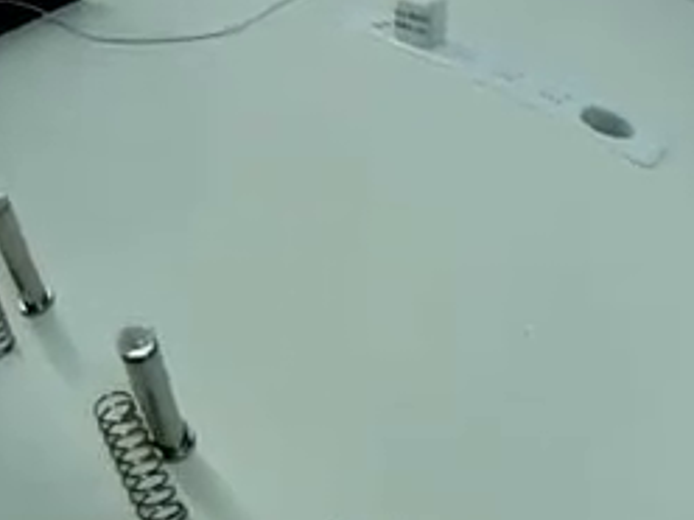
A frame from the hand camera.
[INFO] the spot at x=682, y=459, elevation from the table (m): 0.000
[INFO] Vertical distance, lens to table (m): 0.183
